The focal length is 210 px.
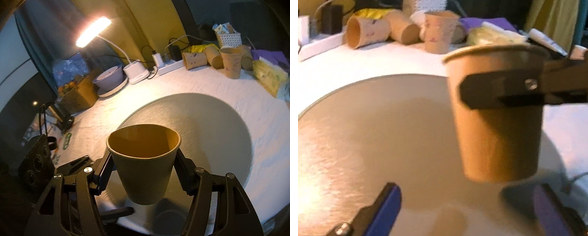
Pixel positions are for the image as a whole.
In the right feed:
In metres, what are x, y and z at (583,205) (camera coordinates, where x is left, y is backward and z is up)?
(-0.137, -0.164, -0.085)

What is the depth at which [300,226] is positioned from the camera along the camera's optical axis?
0.12 meters

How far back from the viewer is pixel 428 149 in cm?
20.6

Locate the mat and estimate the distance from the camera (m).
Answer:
[356, 151], 0.189 m

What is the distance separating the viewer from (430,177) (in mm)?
177

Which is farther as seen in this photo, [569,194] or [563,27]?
[563,27]

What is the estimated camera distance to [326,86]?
0.928 ft

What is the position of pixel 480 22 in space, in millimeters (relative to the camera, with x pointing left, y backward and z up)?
(-109, -608, 297)

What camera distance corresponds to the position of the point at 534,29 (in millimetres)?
543

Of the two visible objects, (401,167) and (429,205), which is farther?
(401,167)

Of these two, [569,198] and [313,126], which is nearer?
[569,198]

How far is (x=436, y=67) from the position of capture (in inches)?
14.95

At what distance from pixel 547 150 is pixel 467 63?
0.579ft

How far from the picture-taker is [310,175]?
0.16 meters

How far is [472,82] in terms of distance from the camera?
102 mm

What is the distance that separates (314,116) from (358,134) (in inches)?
2.76

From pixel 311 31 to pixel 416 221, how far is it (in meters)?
0.46

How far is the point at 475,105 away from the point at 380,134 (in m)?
0.14
